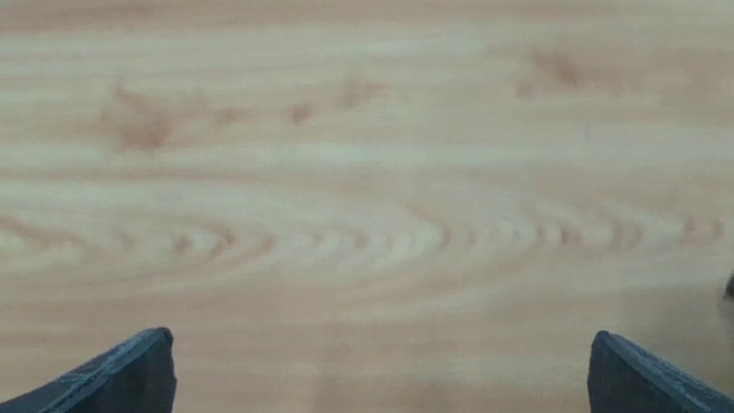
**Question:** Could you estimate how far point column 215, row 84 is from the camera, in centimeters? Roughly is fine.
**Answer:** About 34 centimeters from the camera.

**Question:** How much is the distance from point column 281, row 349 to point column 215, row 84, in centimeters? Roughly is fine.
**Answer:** Straight line: 14 centimeters.

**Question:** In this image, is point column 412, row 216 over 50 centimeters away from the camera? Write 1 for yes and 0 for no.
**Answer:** 0

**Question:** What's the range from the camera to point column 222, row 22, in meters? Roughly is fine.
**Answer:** 0.37 meters, roughly.

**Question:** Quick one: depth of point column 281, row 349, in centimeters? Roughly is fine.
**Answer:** I'd say 26 centimeters.

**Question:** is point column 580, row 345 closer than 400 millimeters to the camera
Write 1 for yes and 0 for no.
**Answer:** 1

